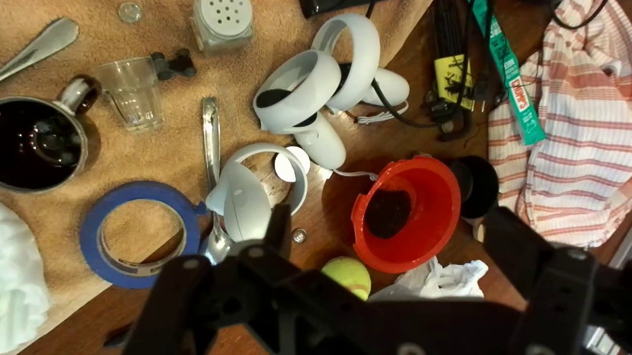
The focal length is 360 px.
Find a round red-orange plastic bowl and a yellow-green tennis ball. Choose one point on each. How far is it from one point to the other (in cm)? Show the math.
Round red-orange plastic bowl: at (420, 175), depth ~ 44.8 cm
Yellow-green tennis ball: at (343, 269), depth ~ 43.2 cm
Difference across the image ~ 14.8 cm
Depth difference = 44.8 - 43.2 = 1.6 cm
Straight-line distance = sqrt(difference across the image**2 + depth difference**2) = sqrt(14.8**2 + 1.6**2) = 14.9 cm
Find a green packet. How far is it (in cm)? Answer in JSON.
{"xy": [532, 132], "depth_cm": 50.9}
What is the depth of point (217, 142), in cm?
38.9
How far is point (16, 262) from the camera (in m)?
0.299
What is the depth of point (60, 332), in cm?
38.1
